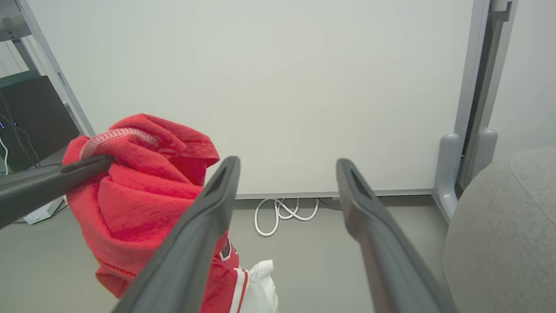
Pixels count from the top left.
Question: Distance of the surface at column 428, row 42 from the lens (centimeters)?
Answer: It's 45.1 cm away.

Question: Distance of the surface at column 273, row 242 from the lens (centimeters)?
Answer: It's 67.5 cm away.

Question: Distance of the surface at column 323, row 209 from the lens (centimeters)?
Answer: It's 74.6 cm away.

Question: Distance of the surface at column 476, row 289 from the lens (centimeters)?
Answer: It's 28.5 cm away.

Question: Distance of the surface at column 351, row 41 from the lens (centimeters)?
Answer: It's 47.8 cm away.

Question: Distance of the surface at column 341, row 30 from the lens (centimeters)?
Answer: It's 47.1 cm away.

